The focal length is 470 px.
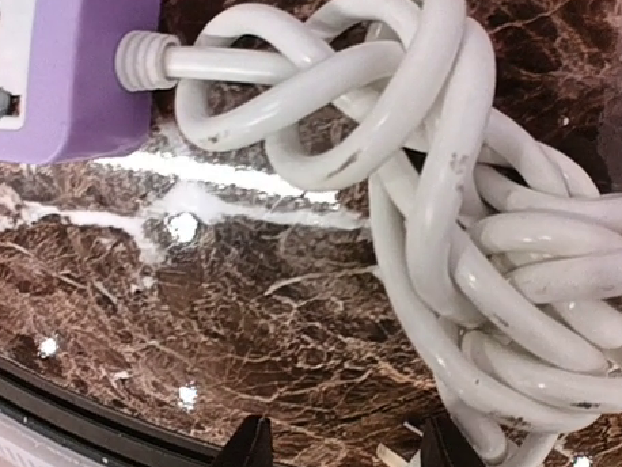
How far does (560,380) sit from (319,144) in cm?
7.6

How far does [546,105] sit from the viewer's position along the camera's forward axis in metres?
0.096

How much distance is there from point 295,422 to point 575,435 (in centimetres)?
10.2

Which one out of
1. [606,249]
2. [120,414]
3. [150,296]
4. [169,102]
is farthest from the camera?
[120,414]

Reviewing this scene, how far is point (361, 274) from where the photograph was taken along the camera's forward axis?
12.8cm

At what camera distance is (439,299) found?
3.17 inches

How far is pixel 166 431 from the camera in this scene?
0.187 metres

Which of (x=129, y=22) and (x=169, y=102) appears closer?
(x=129, y=22)

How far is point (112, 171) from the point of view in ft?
0.438

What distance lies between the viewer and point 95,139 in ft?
0.310

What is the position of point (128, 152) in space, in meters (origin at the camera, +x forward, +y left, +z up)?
(0.117, 0.049, 0.021)

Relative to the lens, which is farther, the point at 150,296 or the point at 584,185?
the point at 150,296

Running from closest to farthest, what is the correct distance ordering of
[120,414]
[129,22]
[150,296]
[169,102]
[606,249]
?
[606,249], [129,22], [169,102], [150,296], [120,414]

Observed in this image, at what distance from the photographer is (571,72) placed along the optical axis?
91 mm

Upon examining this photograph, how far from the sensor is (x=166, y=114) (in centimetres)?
12.1

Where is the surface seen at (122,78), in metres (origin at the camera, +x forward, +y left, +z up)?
(0.096, 0.043, 0.034)

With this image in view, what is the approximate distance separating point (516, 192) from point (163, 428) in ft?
0.571

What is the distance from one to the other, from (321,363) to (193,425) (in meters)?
0.073

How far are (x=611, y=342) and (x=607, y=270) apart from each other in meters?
0.018

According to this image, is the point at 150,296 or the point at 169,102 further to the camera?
the point at 150,296

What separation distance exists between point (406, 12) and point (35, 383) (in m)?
0.234

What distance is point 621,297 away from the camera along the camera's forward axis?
0.264 feet

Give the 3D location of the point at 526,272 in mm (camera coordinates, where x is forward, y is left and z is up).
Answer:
(78, -39, -7)
